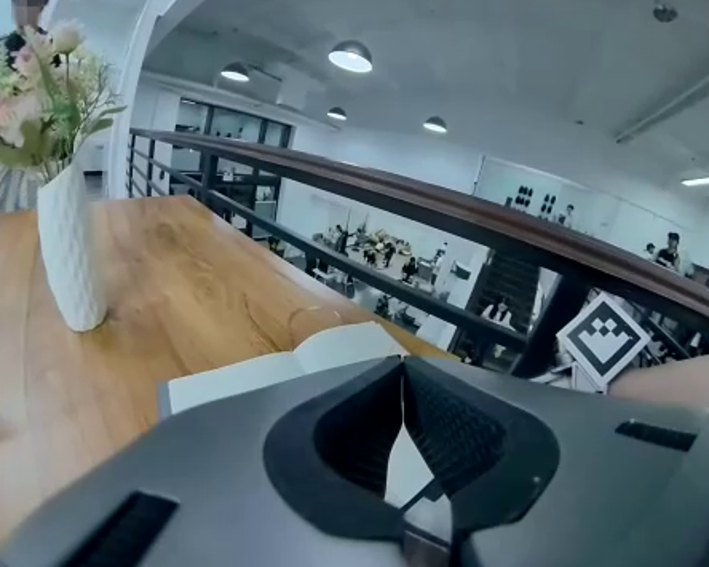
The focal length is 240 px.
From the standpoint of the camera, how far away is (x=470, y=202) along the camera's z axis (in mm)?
376

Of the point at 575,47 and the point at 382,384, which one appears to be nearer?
the point at 382,384

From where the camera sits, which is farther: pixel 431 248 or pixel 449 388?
pixel 431 248

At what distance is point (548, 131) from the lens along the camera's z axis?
332.3 centimetres

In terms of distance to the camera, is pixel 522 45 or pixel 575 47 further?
pixel 522 45

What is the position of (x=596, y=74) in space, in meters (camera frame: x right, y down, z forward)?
(3.446, -2.986, 1.566)

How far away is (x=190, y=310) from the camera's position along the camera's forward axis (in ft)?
1.093

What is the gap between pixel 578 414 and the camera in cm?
4.9

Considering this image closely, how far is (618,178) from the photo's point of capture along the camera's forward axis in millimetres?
2907

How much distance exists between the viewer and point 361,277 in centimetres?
57.6

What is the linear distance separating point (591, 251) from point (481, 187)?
582.4 centimetres

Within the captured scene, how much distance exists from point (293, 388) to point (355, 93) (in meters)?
6.660

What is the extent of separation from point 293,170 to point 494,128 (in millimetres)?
5469

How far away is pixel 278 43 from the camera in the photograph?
10.741 ft

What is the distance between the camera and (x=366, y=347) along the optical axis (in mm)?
331

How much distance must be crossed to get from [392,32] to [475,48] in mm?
1364

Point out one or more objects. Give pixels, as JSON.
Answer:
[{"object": "flower vase", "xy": [71, 253]}]

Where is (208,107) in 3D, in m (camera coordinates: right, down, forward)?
(-3.631, -3.896, 4.454)
